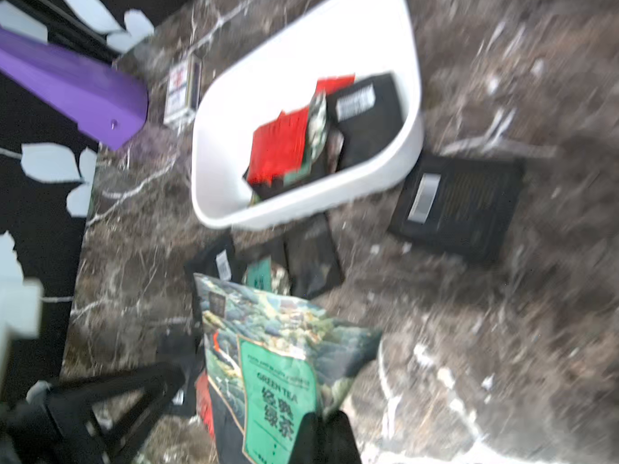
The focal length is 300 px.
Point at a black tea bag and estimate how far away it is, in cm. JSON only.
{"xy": [314, 261], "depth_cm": 30.6}
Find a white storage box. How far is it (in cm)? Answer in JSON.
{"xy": [353, 35], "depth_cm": 29.5}
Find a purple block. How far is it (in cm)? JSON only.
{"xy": [91, 92], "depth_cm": 47.8}
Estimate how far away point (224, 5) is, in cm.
48.1
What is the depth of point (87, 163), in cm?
63.4
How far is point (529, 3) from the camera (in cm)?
24.7
